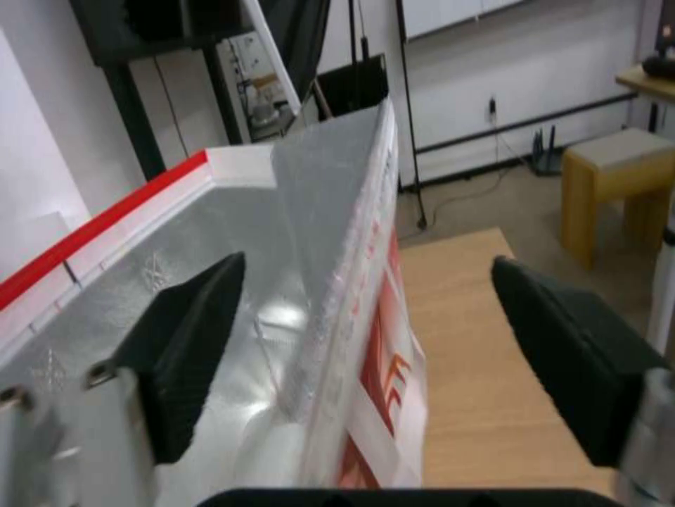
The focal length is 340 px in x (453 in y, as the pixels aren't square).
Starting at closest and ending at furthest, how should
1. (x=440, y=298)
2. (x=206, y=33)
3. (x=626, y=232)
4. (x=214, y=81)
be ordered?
(x=440, y=298) → (x=206, y=33) → (x=214, y=81) → (x=626, y=232)

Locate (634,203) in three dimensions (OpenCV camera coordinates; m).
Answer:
(1.446, -0.199, 1.667)

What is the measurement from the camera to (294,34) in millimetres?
1058

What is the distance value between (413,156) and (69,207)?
7.420ft

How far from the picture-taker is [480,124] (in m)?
2.622

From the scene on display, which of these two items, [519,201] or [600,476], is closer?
[600,476]

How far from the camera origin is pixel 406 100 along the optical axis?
8.196 ft

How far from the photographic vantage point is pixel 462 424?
39.0 cm

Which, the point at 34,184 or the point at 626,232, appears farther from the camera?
the point at 626,232

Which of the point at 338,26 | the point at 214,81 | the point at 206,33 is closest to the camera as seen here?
the point at 206,33

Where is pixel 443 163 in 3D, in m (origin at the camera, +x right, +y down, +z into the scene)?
(0.836, -0.572, 2.768)

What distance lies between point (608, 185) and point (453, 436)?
5.078 feet

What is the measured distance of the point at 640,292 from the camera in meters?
1.492

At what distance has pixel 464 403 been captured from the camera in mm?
409

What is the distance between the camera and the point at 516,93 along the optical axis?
2.521 metres

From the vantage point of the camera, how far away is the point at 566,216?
5.717ft

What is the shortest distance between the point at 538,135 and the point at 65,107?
283.4 cm

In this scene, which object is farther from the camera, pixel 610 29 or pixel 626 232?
pixel 610 29

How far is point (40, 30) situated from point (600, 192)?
6.317ft

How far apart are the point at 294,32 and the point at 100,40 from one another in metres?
0.532

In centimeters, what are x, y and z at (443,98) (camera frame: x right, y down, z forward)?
(78.0, -89.7, 257.6)

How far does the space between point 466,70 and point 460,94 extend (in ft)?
0.422

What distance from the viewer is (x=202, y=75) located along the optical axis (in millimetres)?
1177
